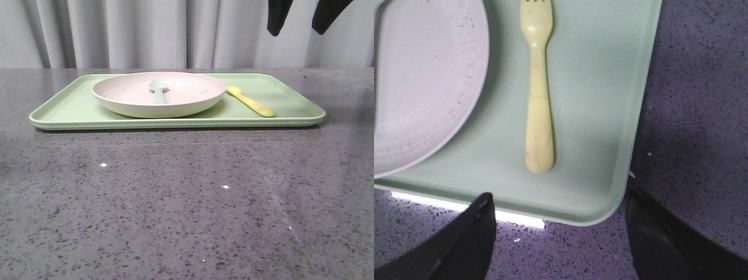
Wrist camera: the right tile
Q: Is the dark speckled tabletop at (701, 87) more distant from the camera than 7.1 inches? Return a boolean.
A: True
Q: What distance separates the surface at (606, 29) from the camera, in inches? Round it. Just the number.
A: 9
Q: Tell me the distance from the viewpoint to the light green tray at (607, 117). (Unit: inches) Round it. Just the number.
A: 9
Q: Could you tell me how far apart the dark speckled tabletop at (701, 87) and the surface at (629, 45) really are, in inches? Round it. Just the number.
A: 3
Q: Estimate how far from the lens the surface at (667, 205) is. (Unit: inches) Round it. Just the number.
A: 9
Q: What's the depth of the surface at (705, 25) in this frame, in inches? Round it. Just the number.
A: 10
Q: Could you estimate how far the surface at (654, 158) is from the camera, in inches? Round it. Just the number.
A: 9
